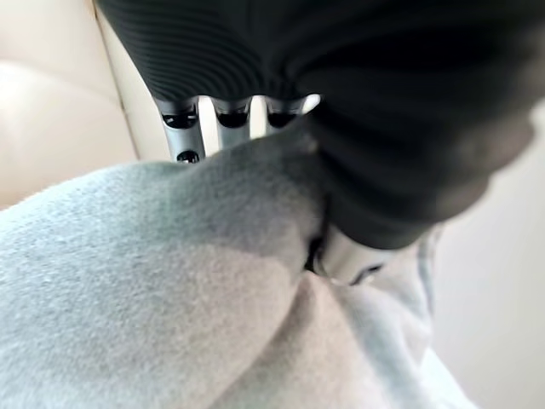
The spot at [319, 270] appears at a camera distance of 10 centimetres.
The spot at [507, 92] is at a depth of 4 centimetres.
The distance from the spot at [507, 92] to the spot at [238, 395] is 10 centimetres.
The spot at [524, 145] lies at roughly 5 centimetres from the camera.
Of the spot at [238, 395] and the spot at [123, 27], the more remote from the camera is the spot at [238, 395].
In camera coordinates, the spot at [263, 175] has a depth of 9 centimetres.
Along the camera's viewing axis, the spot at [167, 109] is 10 centimetres out.
